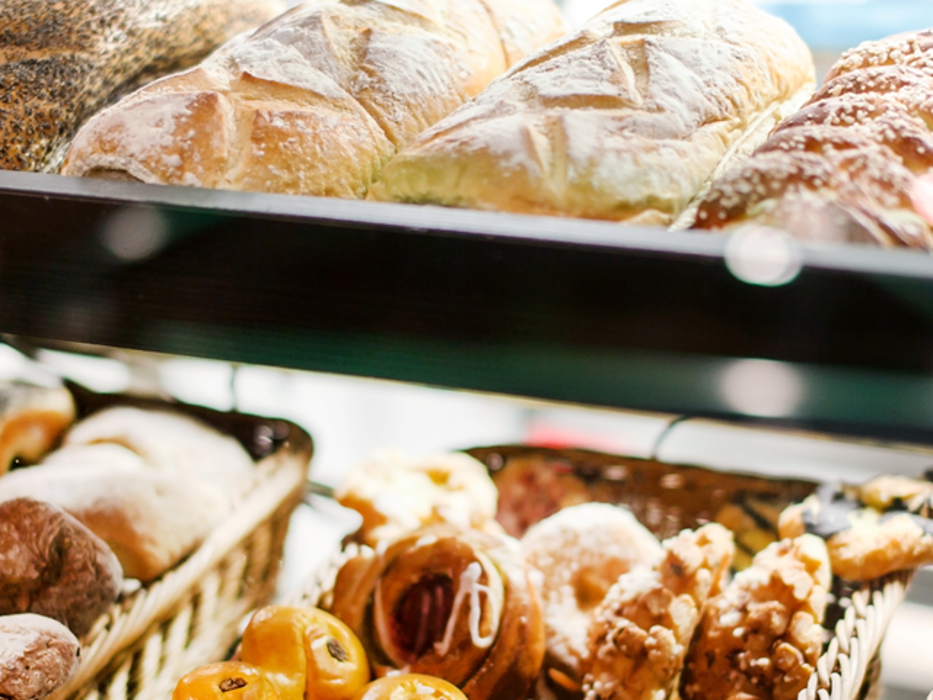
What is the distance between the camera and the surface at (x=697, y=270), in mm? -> About 364 millimetres
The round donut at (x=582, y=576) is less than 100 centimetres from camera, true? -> Yes
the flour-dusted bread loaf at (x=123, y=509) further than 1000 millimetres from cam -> No
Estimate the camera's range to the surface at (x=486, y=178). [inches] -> About 16.9 inches
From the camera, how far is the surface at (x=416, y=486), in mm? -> About 673 millimetres
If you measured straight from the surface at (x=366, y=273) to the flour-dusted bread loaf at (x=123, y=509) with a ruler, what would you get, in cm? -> About 26.9 centimetres
